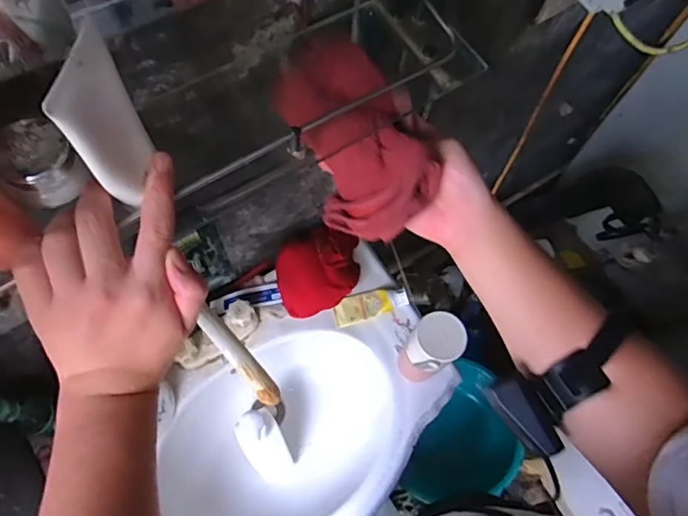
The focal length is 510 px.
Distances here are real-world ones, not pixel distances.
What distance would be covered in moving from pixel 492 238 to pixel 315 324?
44.5cm

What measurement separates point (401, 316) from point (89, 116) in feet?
2.076

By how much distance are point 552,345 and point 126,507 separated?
335 millimetres

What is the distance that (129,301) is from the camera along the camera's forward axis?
0.338 metres

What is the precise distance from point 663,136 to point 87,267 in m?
1.338

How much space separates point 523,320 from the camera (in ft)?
1.435

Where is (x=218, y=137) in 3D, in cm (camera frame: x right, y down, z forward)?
(-12.6, -12.1, 51.0)

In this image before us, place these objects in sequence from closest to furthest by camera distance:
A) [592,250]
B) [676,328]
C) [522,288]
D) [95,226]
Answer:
1. [95,226]
2. [522,288]
3. [676,328]
4. [592,250]

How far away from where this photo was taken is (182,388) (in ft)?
2.604

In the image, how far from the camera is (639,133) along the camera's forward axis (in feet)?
4.141

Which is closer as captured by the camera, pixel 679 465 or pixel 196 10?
pixel 679 465

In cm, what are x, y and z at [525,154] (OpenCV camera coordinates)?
(47.8, -27.3, 134.2)

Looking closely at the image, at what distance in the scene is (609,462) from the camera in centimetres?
39.6

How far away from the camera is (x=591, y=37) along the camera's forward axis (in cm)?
91.4

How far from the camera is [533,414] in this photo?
1.347 ft

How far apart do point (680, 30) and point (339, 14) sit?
32.39 inches

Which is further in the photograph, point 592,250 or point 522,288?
point 592,250

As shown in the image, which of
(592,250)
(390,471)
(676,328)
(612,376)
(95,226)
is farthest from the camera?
(592,250)

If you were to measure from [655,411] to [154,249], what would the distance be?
382 mm

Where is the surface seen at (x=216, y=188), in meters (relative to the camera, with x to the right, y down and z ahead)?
(-0.142, -0.078, 0.570)

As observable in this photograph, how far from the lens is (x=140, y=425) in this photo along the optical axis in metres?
0.342

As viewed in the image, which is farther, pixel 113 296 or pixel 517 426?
pixel 517 426

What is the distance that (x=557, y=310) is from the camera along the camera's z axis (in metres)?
0.424
